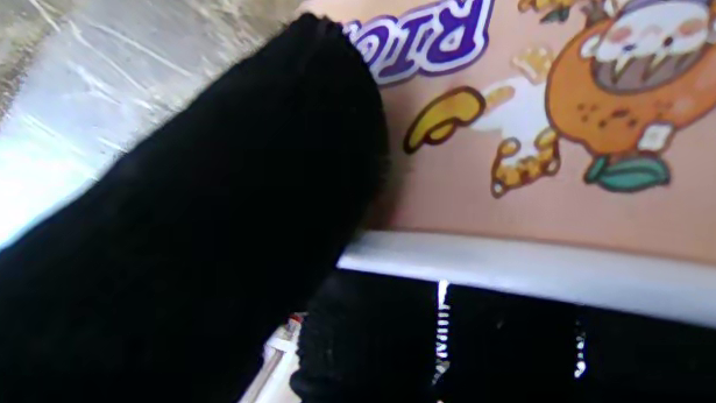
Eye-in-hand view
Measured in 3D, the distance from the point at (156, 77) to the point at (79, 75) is 0.056 metres.
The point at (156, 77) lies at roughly 0.257 metres from the camera.
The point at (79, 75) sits 0.294 metres from the camera.
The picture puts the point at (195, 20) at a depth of 0.207 metres.
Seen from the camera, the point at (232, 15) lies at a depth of 0.194 metres.
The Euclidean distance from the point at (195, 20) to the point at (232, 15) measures 0.019 metres.
